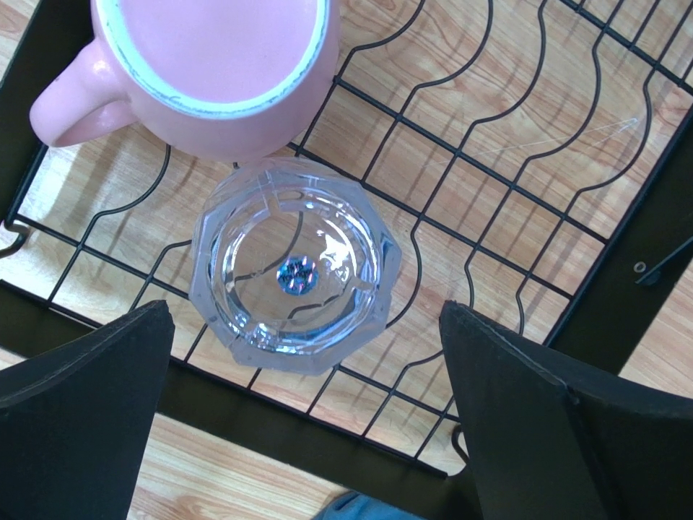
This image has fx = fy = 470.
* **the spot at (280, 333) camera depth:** 5.8 inches
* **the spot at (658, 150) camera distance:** 11.3 inches
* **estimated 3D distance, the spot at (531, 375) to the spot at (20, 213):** 9.6 inches
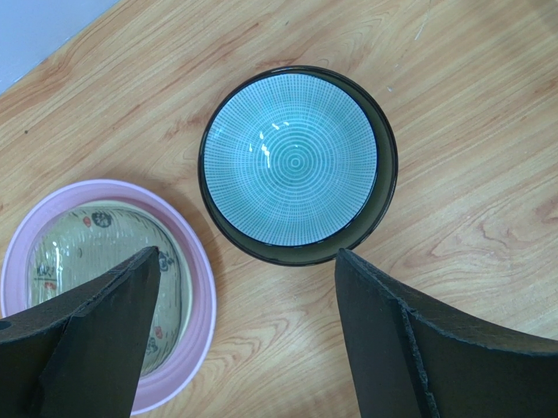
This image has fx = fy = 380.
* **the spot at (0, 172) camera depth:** 13.6 inches
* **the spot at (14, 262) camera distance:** 12.2 inches
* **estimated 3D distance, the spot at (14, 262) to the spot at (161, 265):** 5.2 inches
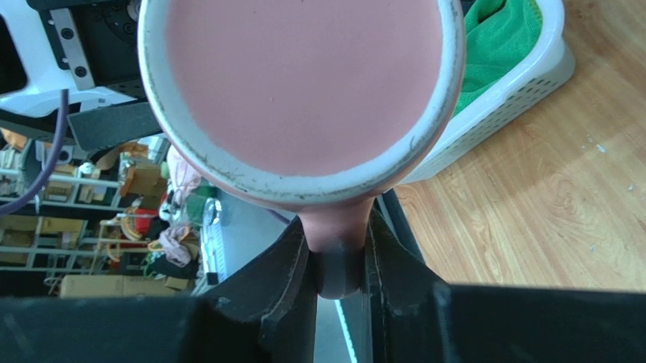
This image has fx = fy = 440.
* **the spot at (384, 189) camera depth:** 3.3 inches
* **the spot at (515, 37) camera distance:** 13.8 inches
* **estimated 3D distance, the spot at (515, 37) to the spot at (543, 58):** 3.5 inches
